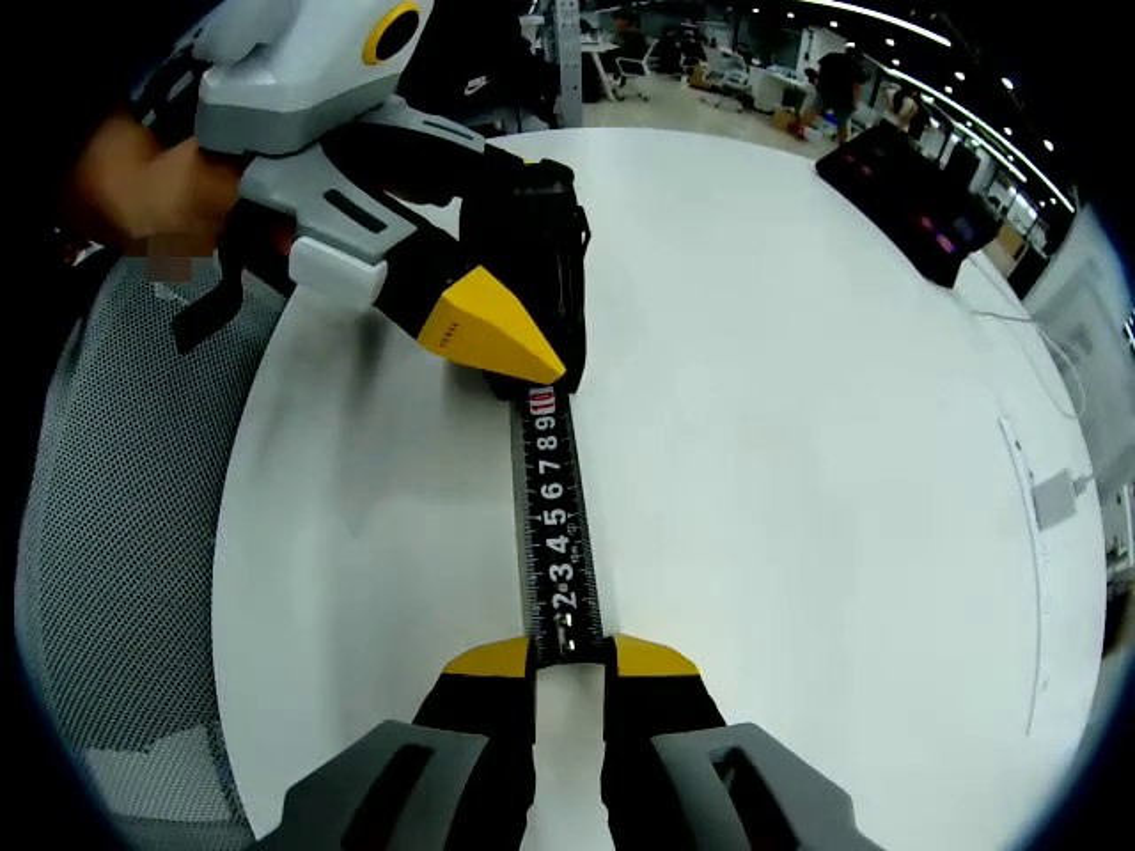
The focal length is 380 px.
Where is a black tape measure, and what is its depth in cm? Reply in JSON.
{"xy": [557, 568], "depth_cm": 11.7}
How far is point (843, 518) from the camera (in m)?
0.136
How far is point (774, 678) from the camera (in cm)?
11.3
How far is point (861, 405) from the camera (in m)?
0.159
